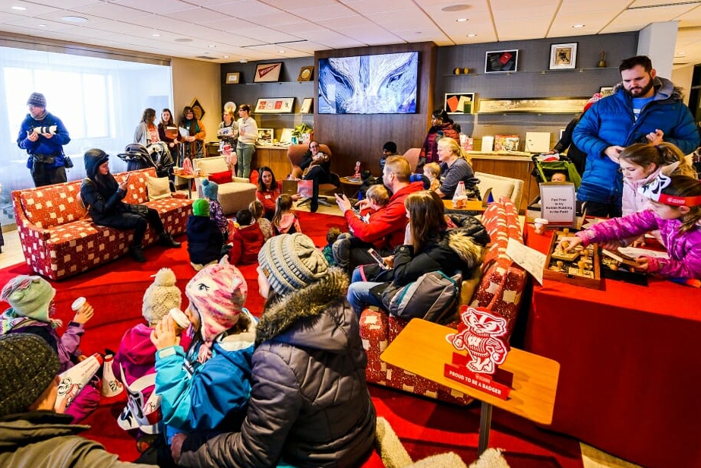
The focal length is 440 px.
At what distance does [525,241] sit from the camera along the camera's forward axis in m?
2.78

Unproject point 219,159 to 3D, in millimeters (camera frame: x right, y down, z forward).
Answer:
(-2126, -1216, 7184)

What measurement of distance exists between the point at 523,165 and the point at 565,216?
4532mm

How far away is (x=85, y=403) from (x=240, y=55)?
8.13 m

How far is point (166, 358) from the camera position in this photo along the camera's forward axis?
4.61ft

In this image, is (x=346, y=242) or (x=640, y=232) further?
(x=346, y=242)

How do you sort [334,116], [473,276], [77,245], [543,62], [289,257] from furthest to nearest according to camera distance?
[334,116], [543,62], [77,245], [473,276], [289,257]

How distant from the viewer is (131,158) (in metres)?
6.95

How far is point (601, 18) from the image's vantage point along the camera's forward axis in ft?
18.0

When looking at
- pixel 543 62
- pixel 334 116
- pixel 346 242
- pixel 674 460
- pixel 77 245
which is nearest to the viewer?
pixel 674 460

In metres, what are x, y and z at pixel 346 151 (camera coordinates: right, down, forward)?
(-0.08, -1.59, 8.55)

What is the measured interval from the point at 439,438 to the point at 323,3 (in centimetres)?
427

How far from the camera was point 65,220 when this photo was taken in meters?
4.54

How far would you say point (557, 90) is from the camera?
707 centimetres

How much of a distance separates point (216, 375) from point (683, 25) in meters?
7.27

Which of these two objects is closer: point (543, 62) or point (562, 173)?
point (562, 173)

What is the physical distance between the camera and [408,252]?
97.1 inches

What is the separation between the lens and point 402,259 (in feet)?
8.03

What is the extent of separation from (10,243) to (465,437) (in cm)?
562

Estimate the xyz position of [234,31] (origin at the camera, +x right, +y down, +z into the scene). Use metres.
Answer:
(-1.64, -2.85, 6.25)

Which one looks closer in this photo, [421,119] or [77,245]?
[77,245]

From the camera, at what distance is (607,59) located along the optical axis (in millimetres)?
6638

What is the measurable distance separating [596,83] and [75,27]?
24.4 ft
